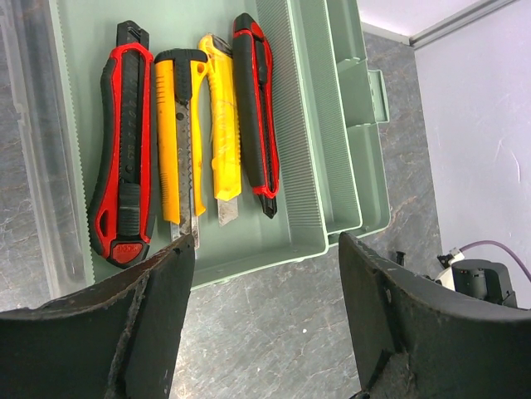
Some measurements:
Operator: how far ahead along the gripper direction is the red-and-black knife located at x=122, y=205
Robot: ~1.7 in.
Operator: how far sideways is the yellow utility knife located at x=226, y=129 from the tool tip
Robot: Left: 1.2 in.
Operator: Determine the axial distance between the fingertips and the yellow utility knife located at x=226, y=129.
Robot: ~4.7 in.
Operator: What lateral correction lines the TCP up with the red-and-black knife located at x=122, y=205?
Robot: Left: 3.5 in.
